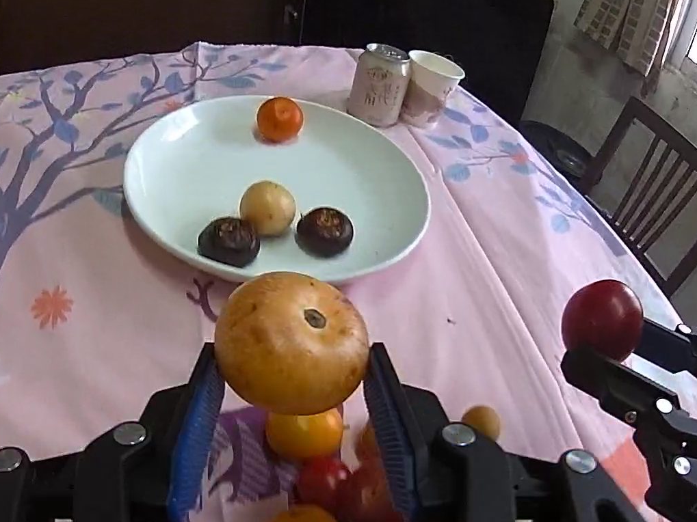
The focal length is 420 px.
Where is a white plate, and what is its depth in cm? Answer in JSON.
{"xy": [189, 169], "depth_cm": 36.6}
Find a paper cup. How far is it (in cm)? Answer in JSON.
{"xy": [436, 76], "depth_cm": 44.3}
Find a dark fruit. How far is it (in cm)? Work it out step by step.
Pixel: (326, 231)
Edge pixels: (296, 232), (353, 232)
Apparent span = 353 − 296 = 57 px
Real span ≈ 4.2 cm
Depth = focal length × real span ÷ apparent span = 420 × 4.2 ÷ 57 = 30.9 cm
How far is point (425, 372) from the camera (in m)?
0.266
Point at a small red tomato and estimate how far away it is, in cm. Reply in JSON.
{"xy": [604, 314], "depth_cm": 13.1}
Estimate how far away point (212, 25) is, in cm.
103.4
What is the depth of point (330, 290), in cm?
11.8
